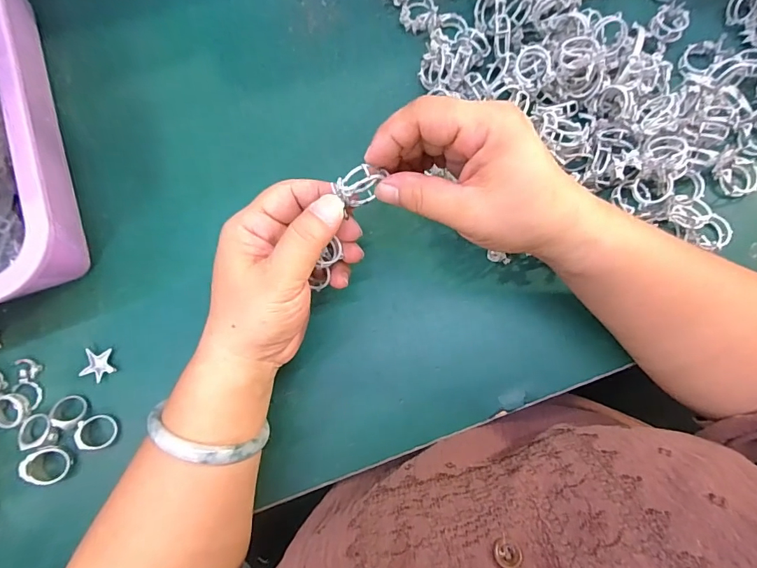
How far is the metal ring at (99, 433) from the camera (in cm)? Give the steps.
Opposite edges: (73, 433), (119, 433)
Actual span: about 3.2 cm
Span in pixels = 119 - 73 = 46 px
Focal length: about 420 px
Depth = focal length * actual span / span in pixels = 420 * 3.2 / 46 = 29.2 cm
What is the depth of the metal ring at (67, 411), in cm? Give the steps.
Opposite edges: (50, 413), (87, 413)
Actual span: about 2.6 cm
Span in pixels = 87 - 50 = 37 px
Depth = focal length * actual span / span in pixels = 420 * 2.6 / 37 = 29.5 cm
